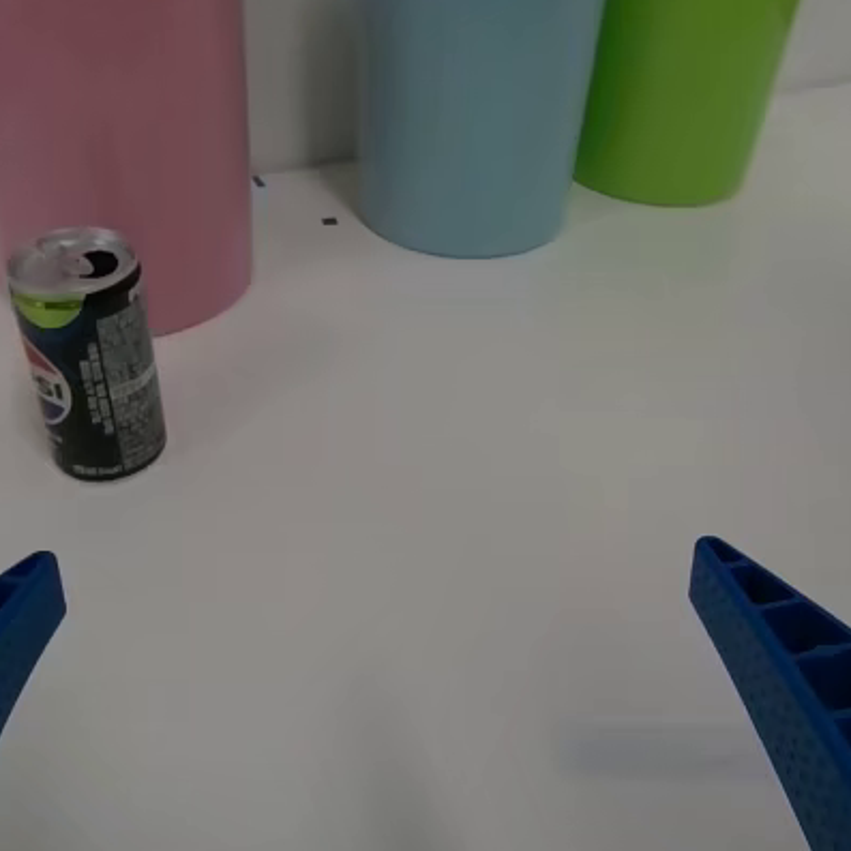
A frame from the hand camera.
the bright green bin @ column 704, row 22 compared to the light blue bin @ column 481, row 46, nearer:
the light blue bin
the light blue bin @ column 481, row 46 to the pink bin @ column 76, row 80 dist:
22cm
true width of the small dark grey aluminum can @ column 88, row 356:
5cm
